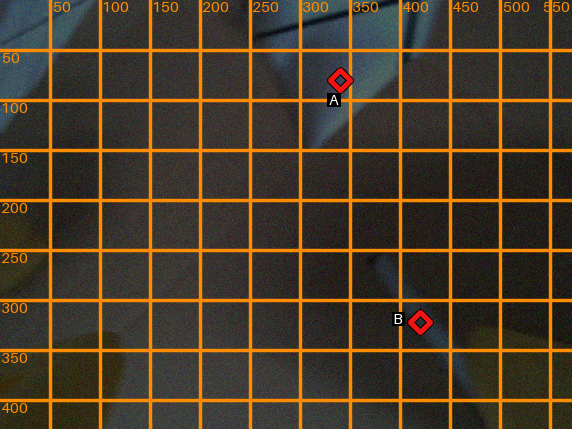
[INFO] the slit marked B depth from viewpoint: 11.0 centimetres
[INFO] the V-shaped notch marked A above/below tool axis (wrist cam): up by 5.8 centimetres
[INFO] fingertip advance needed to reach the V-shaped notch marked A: 9.4 centimetres
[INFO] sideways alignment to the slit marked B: right by 4.0 centimetres
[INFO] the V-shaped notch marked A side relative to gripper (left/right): right
